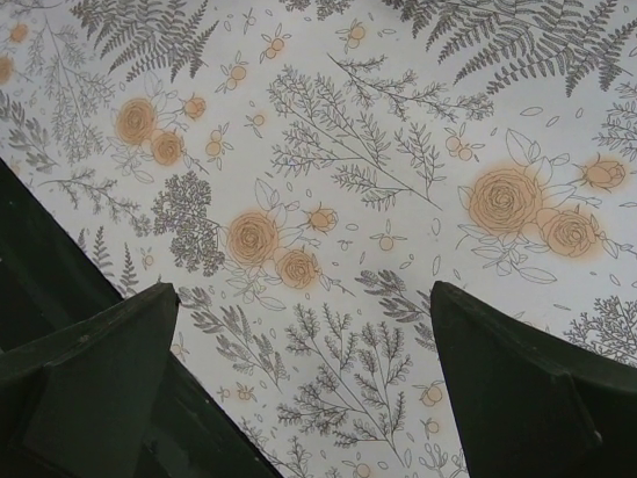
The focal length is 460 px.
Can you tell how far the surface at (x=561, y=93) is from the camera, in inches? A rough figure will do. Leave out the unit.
11
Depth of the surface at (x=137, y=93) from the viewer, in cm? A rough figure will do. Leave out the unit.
37
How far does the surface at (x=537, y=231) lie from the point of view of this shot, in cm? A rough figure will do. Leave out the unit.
27
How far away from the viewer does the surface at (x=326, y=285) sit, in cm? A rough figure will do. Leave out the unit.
31
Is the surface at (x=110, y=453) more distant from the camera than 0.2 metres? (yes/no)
no
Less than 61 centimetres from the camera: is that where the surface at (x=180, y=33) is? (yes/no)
yes
